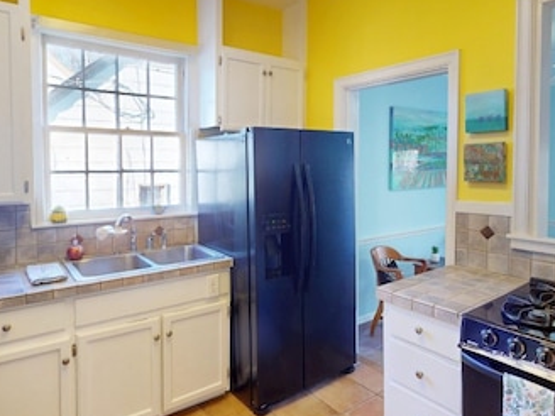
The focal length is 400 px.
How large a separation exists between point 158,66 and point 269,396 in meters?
2.31

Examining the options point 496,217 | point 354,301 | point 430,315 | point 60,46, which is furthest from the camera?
point 354,301

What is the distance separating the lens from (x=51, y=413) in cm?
198

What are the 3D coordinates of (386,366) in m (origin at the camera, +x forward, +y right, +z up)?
(1.87, 0.50, -0.72)

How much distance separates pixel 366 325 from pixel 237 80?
2430 mm

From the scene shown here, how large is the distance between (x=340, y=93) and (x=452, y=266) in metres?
1.46

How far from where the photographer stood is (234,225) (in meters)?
2.48

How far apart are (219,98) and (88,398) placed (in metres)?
1.91

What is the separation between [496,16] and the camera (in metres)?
1.95

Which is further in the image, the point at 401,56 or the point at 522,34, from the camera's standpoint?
the point at 401,56

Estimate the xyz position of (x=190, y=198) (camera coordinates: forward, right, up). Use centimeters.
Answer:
(298, -64, 8)

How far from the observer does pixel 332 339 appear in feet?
9.02

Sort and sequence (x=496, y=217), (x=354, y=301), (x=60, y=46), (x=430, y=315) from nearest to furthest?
1. (x=430, y=315)
2. (x=496, y=217)
3. (x=60, y=46)
4. (x=354, y=301)

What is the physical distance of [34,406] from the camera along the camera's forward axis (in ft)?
6.34

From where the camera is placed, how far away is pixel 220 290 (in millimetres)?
2473

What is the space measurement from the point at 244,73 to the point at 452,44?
141 centimetres

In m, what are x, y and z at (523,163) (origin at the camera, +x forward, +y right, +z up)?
(1.90, 1.20, 0.22)

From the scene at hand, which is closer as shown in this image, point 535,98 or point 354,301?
point 535,98

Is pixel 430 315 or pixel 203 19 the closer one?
pixel 430 315

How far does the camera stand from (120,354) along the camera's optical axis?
2150 mm

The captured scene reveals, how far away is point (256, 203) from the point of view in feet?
7.64

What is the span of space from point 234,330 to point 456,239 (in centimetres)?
143

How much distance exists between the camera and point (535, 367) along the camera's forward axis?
1.32 meters
